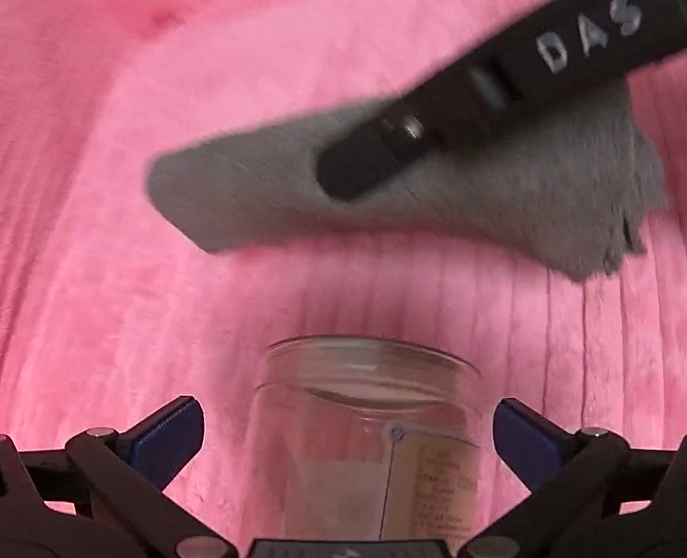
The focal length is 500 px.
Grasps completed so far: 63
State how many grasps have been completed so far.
63 grasps
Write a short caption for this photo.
Gripper around jar on pink fabric
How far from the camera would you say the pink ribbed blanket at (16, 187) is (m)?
0.335 m.
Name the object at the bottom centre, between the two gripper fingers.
It is a clear jar with a tan label.
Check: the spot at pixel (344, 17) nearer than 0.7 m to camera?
yep
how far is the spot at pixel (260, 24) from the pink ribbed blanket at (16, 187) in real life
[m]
Approximately 0.246 m.
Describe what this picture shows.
A clear jar with a tan label sits between two dark gripper fingers on pink ribbed fabric, with a grey cloth and a black object marked "DAS" above it.
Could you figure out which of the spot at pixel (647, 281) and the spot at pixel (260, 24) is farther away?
The spot at pixel (260, 24) lies farther out.
